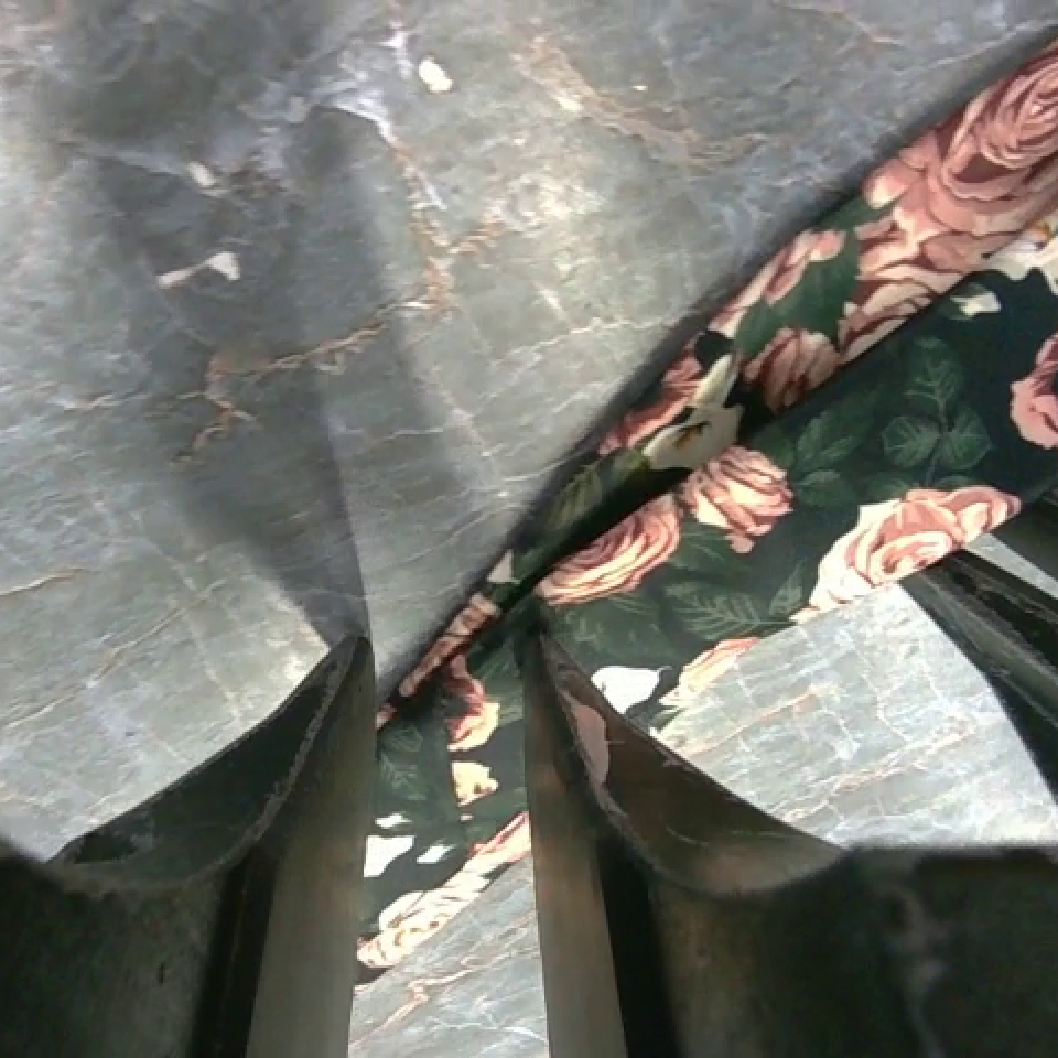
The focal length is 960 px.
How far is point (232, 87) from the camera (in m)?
0.099
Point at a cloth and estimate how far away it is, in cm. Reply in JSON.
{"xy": [984, 336], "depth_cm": 11.7}
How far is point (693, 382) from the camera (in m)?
0.127
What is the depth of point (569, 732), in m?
0.100
